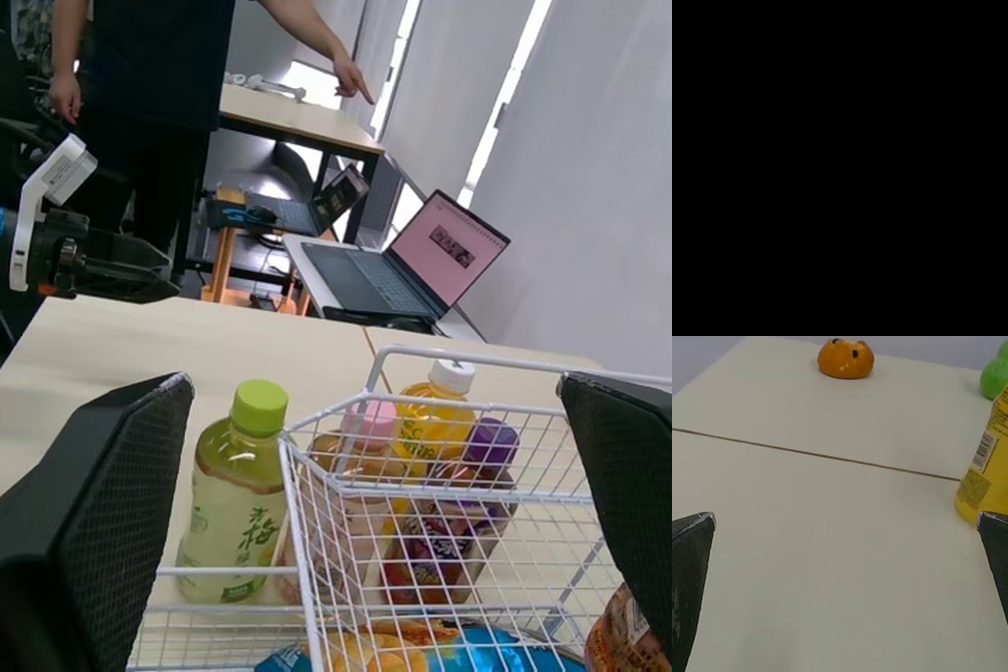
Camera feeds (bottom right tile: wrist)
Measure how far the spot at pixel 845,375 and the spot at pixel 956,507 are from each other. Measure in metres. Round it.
Somewhere around 0.30 metres.

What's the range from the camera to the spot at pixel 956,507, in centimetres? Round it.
33 centimetres or so.

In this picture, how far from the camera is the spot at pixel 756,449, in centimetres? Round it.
Somewhere near 36 centimetres.

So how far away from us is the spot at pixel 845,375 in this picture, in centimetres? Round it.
It's 55 centimetres away.

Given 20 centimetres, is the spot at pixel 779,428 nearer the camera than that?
no

